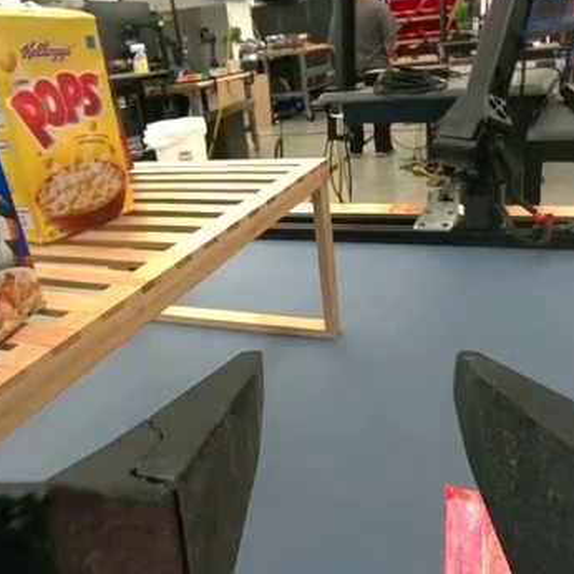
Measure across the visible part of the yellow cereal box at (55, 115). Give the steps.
Actual size ≈ 12.0 cm
Endpoints: (22, 9), (90, 225)
Size in the image = √((90 − 22)² + (225 − 9)²) = 226 px
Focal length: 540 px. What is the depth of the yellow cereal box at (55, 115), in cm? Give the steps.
Depth = focal length × actual size ÷ size in the image = 540 × 12.0 ÷ 226 = 28.7 cm
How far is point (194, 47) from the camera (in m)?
4.761
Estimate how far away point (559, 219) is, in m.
0.685
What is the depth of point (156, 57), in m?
4.542
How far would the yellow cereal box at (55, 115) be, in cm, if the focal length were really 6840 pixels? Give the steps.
Depth = focal length × actual size ÷ size in the image = 6840 × 12.0 ÷ 226 = 363.2 cm
